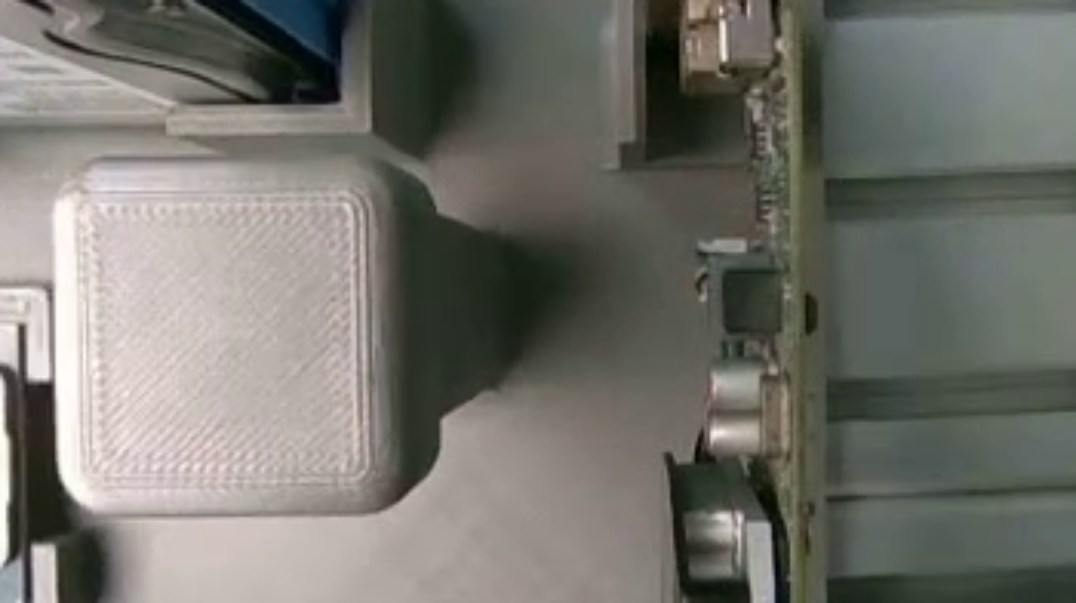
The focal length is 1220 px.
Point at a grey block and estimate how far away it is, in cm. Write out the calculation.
Pixel: (272, 324)
Edges: (278, 161), (278, 512)
Apparent size = 512 - 161 = 351 px
Real size ≈ 2.8 cm
Depth = focal length × real size / apparent size = 1220 × 2.8 / 351 = 9.7 cm
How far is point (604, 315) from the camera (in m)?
0.236
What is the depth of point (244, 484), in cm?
9.5
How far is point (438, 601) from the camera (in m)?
0.237
